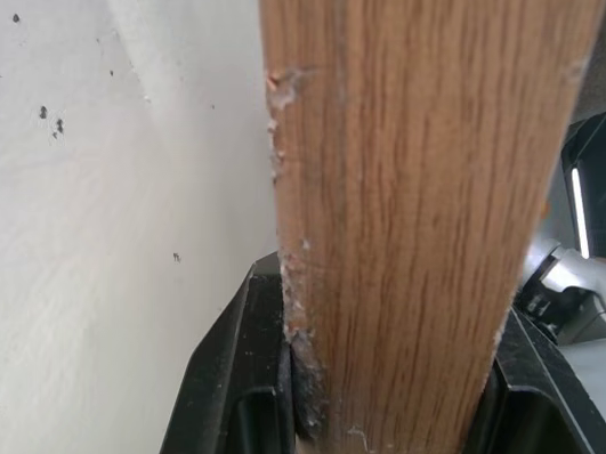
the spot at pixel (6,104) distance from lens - 15 centimetres.
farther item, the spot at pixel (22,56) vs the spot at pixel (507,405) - The spot at pixel (22,56).
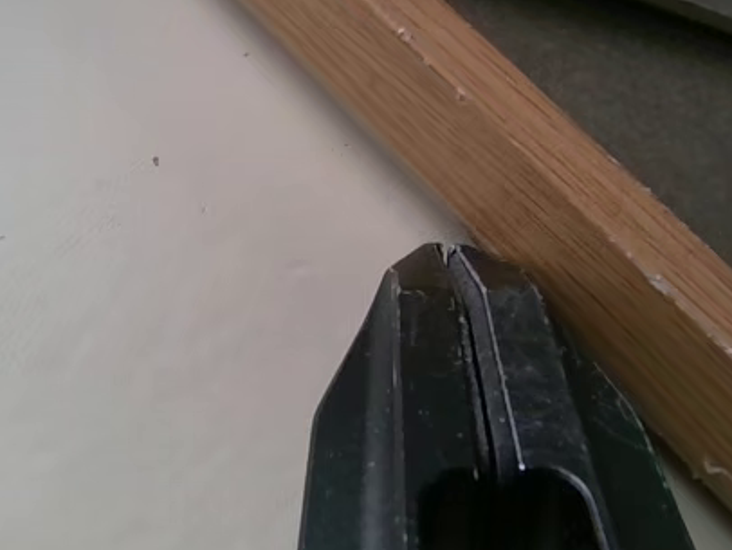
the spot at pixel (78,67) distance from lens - 11 centimetres.
